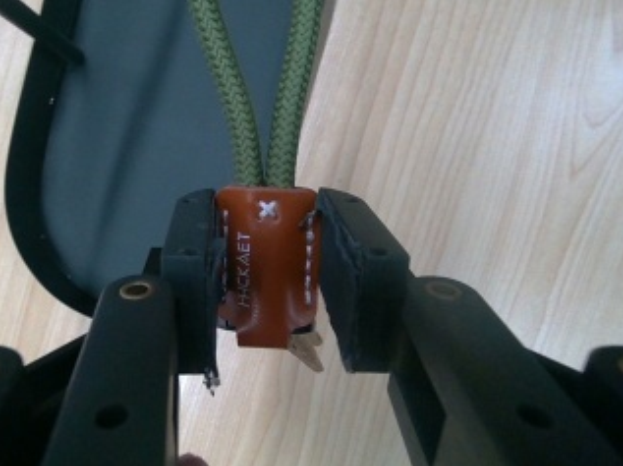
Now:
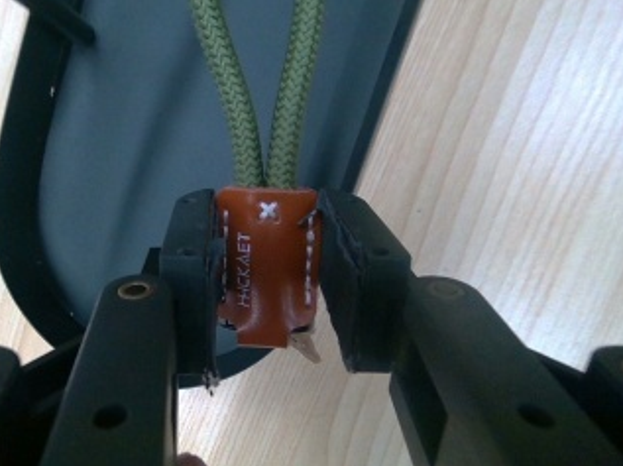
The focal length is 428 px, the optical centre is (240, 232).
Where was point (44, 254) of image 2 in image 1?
[46, 230]
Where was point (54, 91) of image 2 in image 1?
[53, 100]
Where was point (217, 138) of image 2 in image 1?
[180, 132]
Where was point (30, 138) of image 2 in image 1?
[35, 137]
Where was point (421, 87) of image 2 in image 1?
[335, 86]
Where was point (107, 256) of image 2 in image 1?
[96, 230]
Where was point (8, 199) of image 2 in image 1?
[18, 183]
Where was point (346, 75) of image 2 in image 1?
[277, 79]
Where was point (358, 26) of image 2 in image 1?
[284, 42]
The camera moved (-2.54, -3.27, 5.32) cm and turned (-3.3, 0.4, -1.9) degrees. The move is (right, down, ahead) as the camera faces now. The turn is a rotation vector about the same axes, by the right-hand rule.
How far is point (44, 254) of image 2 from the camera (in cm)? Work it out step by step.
Same point in image 1: (46, 230)
Lens distortion: small
Corrected for the turn = (46, 230) rotated by (3.3, -0.4, 1.9) degrees = (43, 199)
Shift in y = 199 − 254 = -55 px
Pixels from centre = 199 − 232 = -33 px
Depth = (focal length × move down − pixels from centre × move ahead) ÷ shift = (428 × (-3.27) − (-33) × 5.32) ÷ (-55) = (-1399.56 − (-175.56)) ÷ (-55) = -1224 ÷ (-55) = 22.3 cm
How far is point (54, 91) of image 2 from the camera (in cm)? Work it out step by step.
Same point in image 1: (53, 100)
Lens distortion: small
Corrected for the turn = (53, 100) rotated by (3.3, -0.4, 1.9) degrees = (51, 66)
Shift in y = 66 − 91 = -25 px
Pixels from centre = 66 − 232 = -166 px
Depth = (focal length × move down − pixels from centre × move ahead) ÷ shift = (428 × (-3.27) − (-166) × 5.32) ÷ (-25) = (-1399.56 − (-883.12)) ÷ (-25) = -516.44 ÷ (-25) = 20.7 cm
